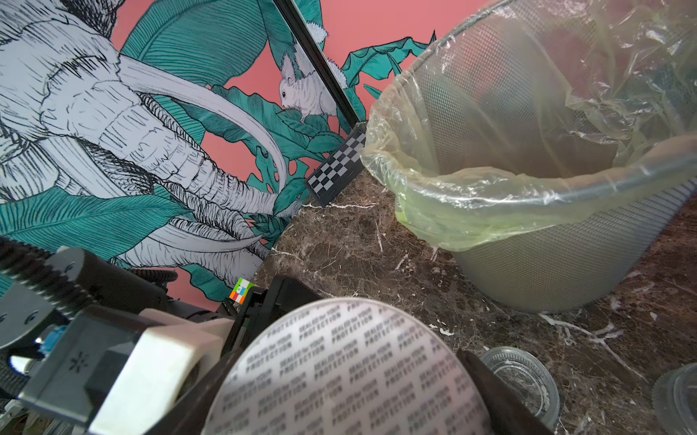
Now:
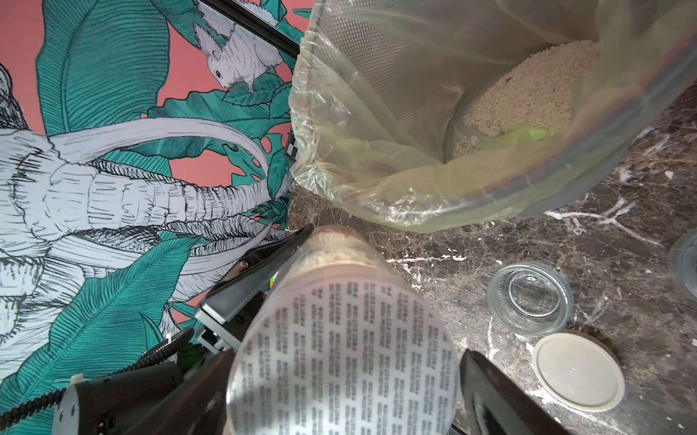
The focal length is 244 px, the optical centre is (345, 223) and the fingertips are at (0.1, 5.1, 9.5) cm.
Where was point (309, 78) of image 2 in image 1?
[394, 99]
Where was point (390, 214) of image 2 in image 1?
[454, 199]
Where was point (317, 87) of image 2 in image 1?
[398, 108]
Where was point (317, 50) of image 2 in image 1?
[407, 86]
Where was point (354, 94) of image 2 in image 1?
[421, 130]
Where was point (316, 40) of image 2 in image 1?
[409, 79]
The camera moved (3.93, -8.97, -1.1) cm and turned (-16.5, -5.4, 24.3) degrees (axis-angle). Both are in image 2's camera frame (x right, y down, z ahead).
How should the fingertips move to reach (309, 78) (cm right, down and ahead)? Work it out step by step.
In image 1: (394, 99)
Lens distortion: small
Without the rotation = (394, 99) rotated by (16.5, 5.4, -24.3) degrees = (345, -27)
Disparity in y = -27 - 78 = -105 px
Pixels from centre = -27 - 223 = -250 px
Depth = (focal length * move down - pixels from centre * move ahead) / disparity = (244 * (-8.97) - (-250) * (-1.1)) / (-105) = (-2188.68 - 275) / (-105) = -2463.68 / (-105) = 23.5 cm
Right of the camera ≈ -3.5 cm
Down from the camera ≈ -13.1 cm
From the fingertips = (right, down, depth) - fingertips = (-3.5, -13.1, 23.5) - (0.1, 5.1, 9.5) = (-3.6, -18.2, 14.0) cm
Between the fingers? no
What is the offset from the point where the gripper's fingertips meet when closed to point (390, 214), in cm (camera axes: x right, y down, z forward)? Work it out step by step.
In image 1: (454, 199)
Lens distortion: small
Without the rotation = (454, 199) rotated by (16.5, 5.4, -24.3) degrees = (457, 66)
Disparity in y = 66 - 214 = -148 px
Pixels from centre = 66 - 223 = -157 px
Depth = (focal length * move down - pixels from centre * move ahead) / disparity = (244 * (-8.97) - (-157) * (-1.1)) / (-148) = (-2188.68 - 172.7) / (-148) = -2361.38 / (-148) = 16.0 cm
Right of the camera = (x - centre x) * depth / focal length = (390 - 345) * 16.0 / 244 = 3.0 cm
Down from the camera = (y - centre y) * depth / focal length = (214 - 223) * 16.0 / 244 = -0.6 cm
From the fingertips = (right, down, depth) - fingertips = (3.0, -0.6, 16.0) - (0.1, 5.1, 9.5) = (2.9, -5.7, 6.5) cm
Between the fingers? no
